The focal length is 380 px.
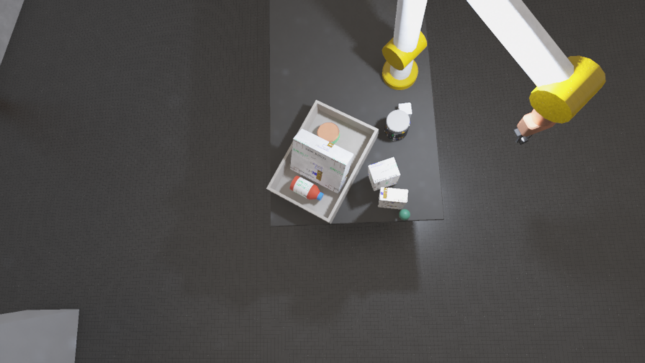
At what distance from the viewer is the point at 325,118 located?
147.9 cm

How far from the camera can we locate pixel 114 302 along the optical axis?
208.6 centimetres

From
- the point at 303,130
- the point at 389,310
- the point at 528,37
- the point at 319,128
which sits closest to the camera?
the point at 528,37

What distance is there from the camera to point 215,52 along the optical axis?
2.303 metres

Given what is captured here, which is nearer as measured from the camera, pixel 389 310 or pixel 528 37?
pixel 528 37

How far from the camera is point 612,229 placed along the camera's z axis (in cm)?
185.8

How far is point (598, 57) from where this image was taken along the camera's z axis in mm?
2023

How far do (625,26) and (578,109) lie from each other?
5.753 ft

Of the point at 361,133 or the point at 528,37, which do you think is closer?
the point at 528,37

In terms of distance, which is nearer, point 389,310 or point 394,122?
point 394,122

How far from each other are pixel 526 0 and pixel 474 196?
3.829 ft

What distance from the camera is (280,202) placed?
1.441 m

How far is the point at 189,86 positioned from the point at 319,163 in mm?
1344

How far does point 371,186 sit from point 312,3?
811 millimetres

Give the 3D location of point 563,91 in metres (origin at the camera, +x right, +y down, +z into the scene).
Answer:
(0.518, -0.194, 0.814)

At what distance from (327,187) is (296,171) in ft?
0.436

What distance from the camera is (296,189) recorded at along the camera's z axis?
138.6 cm

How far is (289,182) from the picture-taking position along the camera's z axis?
4.750ft

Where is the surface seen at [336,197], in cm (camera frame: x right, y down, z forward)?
(5.3, 6.1, 141.5)

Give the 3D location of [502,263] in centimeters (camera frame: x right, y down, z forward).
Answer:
(90.0, 41.1, 188.8)

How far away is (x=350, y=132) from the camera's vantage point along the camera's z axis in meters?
1.456

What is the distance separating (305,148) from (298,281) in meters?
0.944

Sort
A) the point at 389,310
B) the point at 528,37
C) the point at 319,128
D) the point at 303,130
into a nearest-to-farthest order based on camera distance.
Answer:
the point at 528,37 → the point at 303,130 → the point at 319,128 → the point at 389,310
